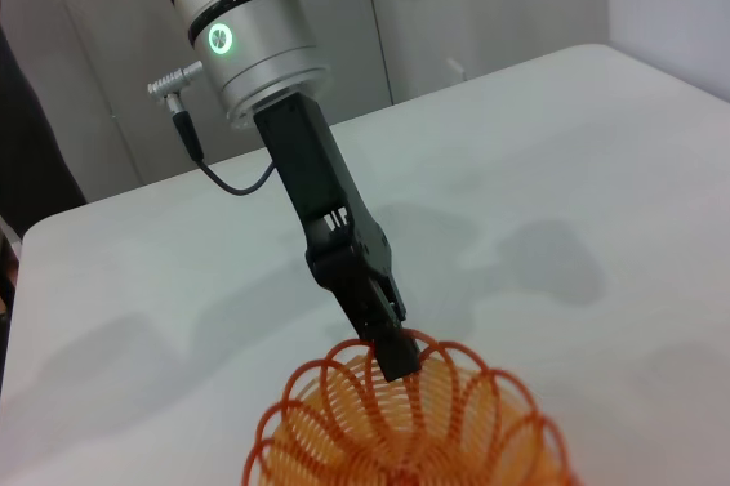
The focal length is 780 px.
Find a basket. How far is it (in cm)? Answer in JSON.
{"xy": [435, 472], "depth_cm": 38.4}
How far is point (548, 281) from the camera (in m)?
0.516
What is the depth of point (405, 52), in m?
1.753
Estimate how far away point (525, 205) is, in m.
0.594
